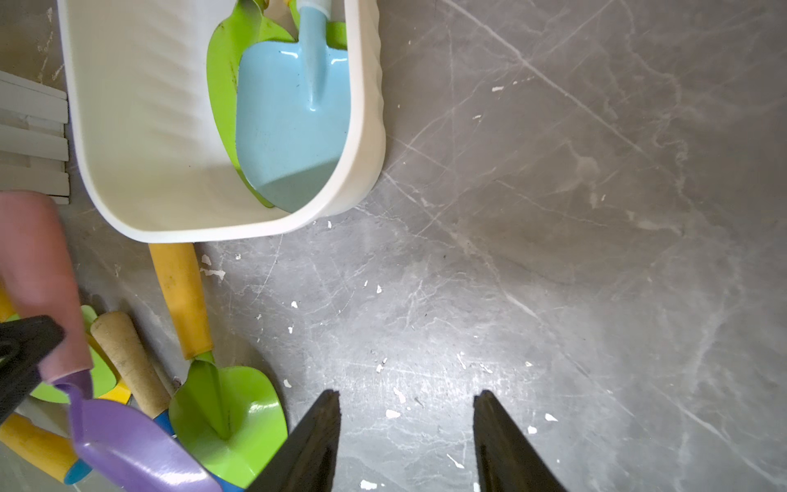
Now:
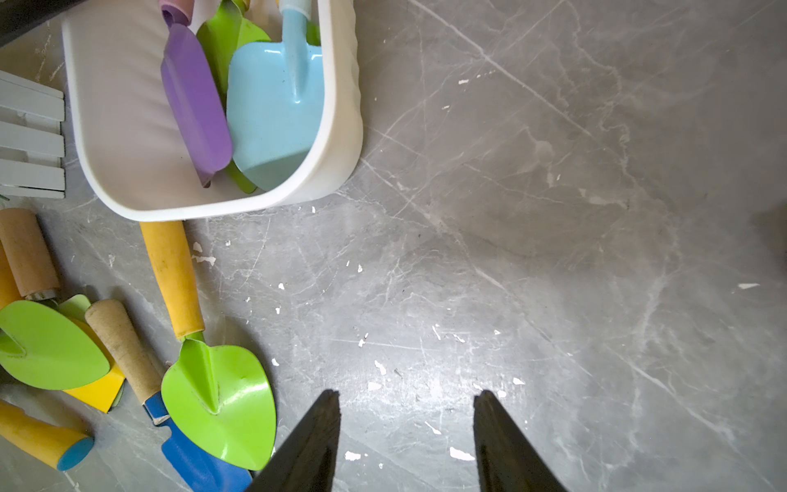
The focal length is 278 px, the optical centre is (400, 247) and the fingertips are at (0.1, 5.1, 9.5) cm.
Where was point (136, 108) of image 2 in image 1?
[139, 112]
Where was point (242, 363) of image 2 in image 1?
[253, 385]
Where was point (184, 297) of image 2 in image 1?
[193, 315]
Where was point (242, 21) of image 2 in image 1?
[261, 19]
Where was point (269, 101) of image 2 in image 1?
[283, 108]
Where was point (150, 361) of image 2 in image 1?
[157, 377]
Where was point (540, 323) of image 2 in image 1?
[577, 357]
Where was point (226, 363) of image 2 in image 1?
[237, 385]
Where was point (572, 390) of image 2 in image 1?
[611, 430]
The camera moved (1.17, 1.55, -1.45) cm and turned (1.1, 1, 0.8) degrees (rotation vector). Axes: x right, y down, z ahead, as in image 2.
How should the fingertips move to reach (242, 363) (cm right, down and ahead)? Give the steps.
In image 1: (253, 385)
Lens distortion: small
Corrected for the turn = (253, 385) rotated by (-1.1, -1, -0.8) degrees = (247, 395)
Parallax in y = 395 - 363 = 32 px
Pixels from centre = 395 - 247 = 148 px
Depth = (focal length · move down - pixels from centre · move ahead) / parallax = (278 · 1.55 - 148 · (-1.45)) / 32 = (430.9 - (-214.6)) / 32 = 645.5 / 32 = 20.2 cm
Right of the camera ≈ -11.6 cm
Down from the camera ≈ 7.9 cm
From the fingertips = (right, down, depth) - fingertips = (-11.6, 7.9, 20.2) - (0.1, 5.1, 9.5) = (-11.7, 2.8, 10.7) cm
If I closed now, would that point be between the fingertips? no
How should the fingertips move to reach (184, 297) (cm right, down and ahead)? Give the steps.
In image 1: (193, 315)
Lens distortion: small
Corrected for the turn = (193, 315) rotated by (-1.1, -1, -0.8) degrees = (185, 325)
Parallax in y = 325 - 297 = 28 px
Pixels from centre = 325 - 247 = 78 px
Depth = (focal length · move down - pixels from centre · move ahead) / parallax = (278 · 1.55 - 78 · (-1.45)) / 28 = (430.9 - (-113.1)) / 28 = 544 / 28 = 19.4 cm
Right of the camera ≈ -15.2 cm
Down from the camera ≈ 3.2 cm
From the fingertips = (right, down, depth) - fingertips = (-15.2, 3.2, 19.4) - (0.1, 5.1, 9.5) = (-15.3, -1.9, 9.9) cm
If I closed now, would that point be between the fingertips? no
